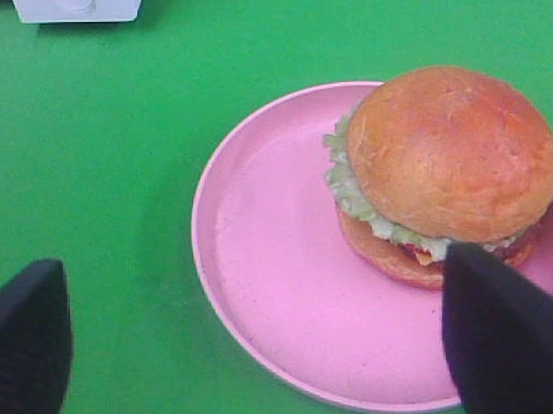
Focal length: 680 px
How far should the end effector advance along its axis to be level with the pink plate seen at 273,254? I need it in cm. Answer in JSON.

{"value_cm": 24.9}

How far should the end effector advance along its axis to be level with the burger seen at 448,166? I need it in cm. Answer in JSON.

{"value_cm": 19.8}

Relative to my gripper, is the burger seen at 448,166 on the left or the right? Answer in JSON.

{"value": "right"}

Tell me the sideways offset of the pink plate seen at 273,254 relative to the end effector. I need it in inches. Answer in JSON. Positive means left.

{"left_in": -0.9}

